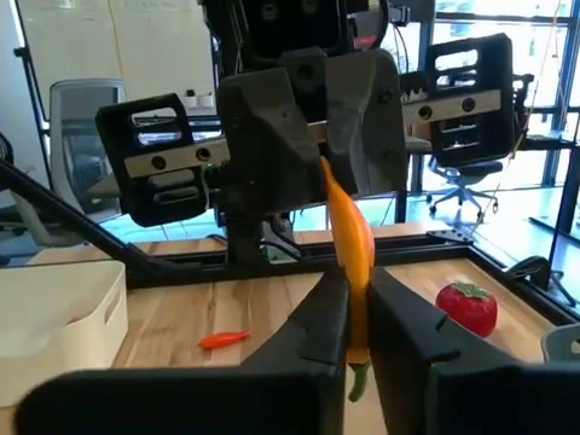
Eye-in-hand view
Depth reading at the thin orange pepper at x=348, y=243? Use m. 0.10 metres
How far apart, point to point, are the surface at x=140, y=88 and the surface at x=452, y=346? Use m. 2.93 metres
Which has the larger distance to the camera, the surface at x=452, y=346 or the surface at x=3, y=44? the surface at x=3, y=44
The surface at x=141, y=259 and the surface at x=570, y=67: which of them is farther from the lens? the surface at x=570, y=67
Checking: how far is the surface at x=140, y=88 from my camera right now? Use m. 2.67 metres
